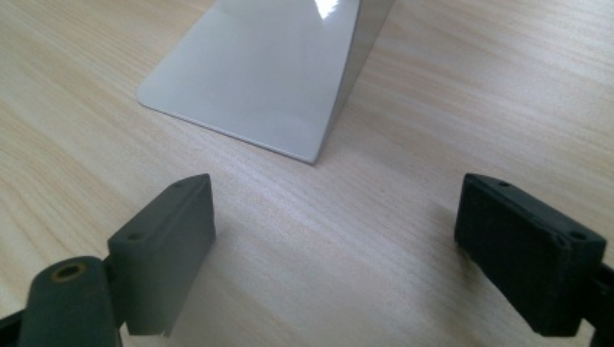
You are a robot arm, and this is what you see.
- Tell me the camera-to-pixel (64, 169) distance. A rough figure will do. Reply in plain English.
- Its depth is about 117 mm.
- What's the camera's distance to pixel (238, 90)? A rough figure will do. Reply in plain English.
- The camera is 134 mm from pixel (238, 90).
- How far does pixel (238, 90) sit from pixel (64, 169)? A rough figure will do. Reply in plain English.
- It's about 73 mm.
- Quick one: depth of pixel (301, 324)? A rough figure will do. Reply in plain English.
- That's 91 mm.
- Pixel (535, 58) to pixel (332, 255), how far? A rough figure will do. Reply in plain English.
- Best guess: 131 mm.
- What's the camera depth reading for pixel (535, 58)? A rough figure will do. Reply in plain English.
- Looks like 143 mm.
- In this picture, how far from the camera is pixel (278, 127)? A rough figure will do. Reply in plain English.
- Close to 125 mm.
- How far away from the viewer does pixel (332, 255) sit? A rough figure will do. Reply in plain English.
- Its depth is about 101 mm.
